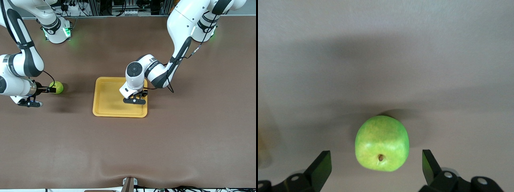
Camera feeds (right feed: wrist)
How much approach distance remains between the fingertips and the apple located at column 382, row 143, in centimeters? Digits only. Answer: 3.6
